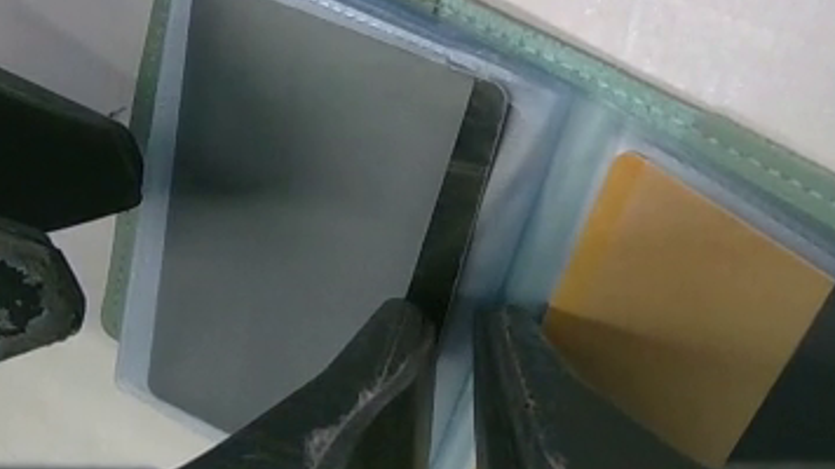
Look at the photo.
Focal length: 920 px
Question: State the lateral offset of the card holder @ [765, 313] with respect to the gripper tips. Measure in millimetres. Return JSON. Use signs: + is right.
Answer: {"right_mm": 43}

